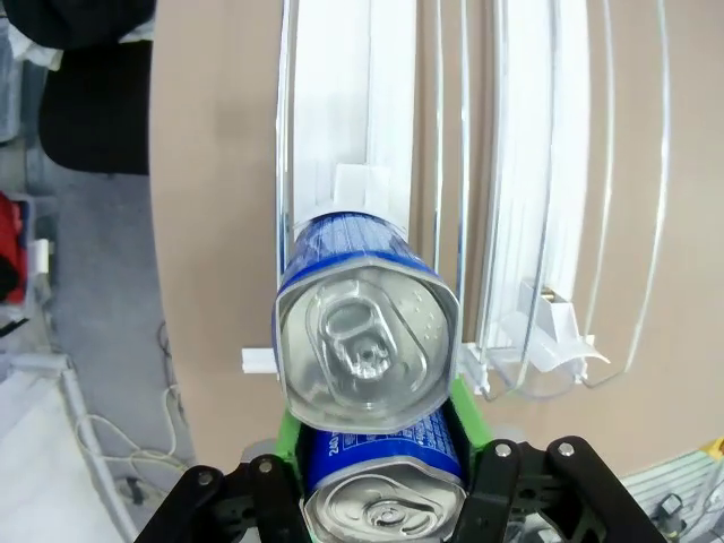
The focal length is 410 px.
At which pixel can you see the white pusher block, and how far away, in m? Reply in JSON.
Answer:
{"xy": [364, 182], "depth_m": 0.221}

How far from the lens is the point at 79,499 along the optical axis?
1.134 m

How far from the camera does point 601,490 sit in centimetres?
8.1

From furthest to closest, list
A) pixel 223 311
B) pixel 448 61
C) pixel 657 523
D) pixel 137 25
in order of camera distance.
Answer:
pixel 657 523
pixel 137 25
pixel 223 311
pixel 448 61

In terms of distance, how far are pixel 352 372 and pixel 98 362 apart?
4.701 feet

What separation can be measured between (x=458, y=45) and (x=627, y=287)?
0.692 ft

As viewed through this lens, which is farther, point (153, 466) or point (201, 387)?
point (153, 466)

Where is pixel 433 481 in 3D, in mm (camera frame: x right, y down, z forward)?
(18, 52, 104)

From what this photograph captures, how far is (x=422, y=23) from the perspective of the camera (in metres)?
0.198

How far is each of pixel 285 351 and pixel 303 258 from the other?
0.027 m

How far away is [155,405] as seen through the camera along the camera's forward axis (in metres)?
1.239

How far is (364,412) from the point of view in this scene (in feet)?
0.339

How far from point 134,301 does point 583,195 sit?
125.1 cm

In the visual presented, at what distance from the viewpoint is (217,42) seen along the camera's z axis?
19.1 centimetres

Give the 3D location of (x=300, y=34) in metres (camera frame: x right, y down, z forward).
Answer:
(-0.038, -0.142, 0.192)

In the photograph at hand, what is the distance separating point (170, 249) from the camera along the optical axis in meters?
0.226

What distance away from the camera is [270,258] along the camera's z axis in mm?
235

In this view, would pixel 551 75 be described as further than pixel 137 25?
No
